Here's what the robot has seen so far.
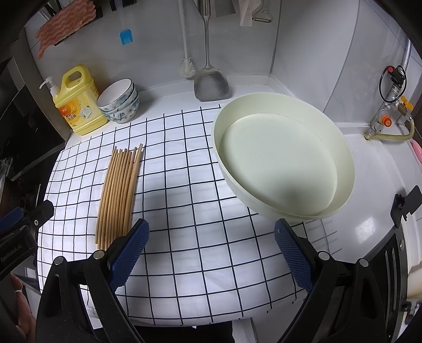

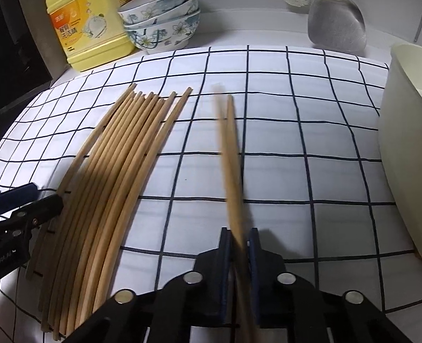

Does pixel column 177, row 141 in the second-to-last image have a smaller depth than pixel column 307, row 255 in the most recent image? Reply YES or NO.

NO.

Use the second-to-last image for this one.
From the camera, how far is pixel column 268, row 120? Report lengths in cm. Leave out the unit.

34.7

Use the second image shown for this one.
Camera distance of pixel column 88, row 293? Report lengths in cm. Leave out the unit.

11.3

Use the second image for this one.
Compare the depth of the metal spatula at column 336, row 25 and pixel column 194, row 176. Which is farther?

metal spatula at column 336, row 25

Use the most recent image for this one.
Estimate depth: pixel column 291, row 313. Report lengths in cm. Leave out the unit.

5.8

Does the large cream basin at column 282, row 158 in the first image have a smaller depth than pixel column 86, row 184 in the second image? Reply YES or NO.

NO.

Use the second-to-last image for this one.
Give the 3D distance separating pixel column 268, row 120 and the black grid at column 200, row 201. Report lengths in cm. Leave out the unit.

24.1

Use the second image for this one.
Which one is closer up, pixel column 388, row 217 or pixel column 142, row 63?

pixel column 388, row 217

